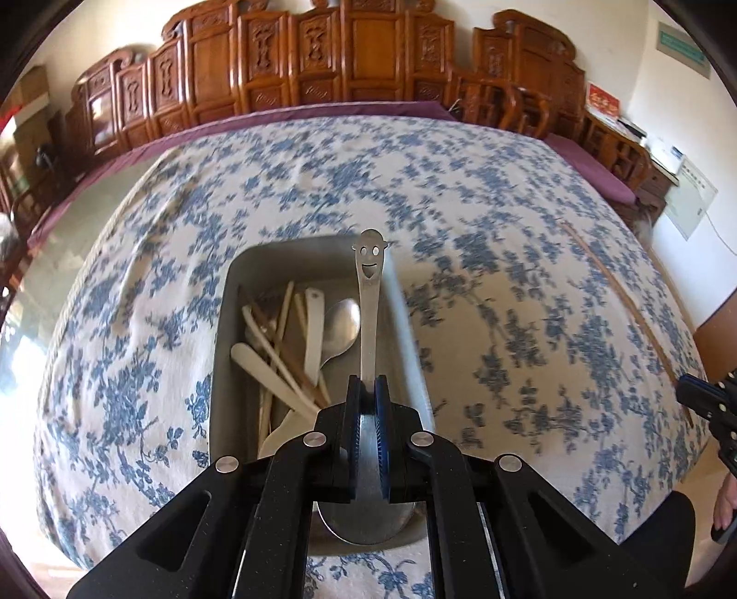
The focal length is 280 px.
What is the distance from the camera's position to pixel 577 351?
22.3 centimetres

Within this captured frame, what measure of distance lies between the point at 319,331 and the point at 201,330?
11.6 cm

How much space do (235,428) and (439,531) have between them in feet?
0.49

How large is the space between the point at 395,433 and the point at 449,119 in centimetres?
112.1

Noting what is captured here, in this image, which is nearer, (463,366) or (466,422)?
(466,422)

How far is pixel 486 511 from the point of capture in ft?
0.20

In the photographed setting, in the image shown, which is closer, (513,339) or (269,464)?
(269,464)

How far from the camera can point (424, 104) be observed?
0.94m

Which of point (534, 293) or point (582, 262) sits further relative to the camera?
point (582, 262)

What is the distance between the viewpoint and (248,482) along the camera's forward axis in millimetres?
67

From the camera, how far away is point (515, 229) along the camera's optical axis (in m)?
0.32

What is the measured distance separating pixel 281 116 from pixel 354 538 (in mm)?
1171

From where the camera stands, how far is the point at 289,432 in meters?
0.16

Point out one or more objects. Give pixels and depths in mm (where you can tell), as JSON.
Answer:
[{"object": "grey metal bin", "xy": [221, 322], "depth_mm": 169}, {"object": "steel spoon", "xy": [369, 295], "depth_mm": 126}, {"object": "chopstick", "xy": [621, 295]}, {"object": "metal spoon", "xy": [341, 325], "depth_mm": 208}]

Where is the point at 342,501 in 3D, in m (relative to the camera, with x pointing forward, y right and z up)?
(0.066, -0.007, -0.052)

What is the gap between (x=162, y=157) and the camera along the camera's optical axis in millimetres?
449

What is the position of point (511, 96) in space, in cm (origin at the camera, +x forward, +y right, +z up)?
(54.8, 40.6, 61.2)

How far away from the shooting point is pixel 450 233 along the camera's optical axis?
30.2cm
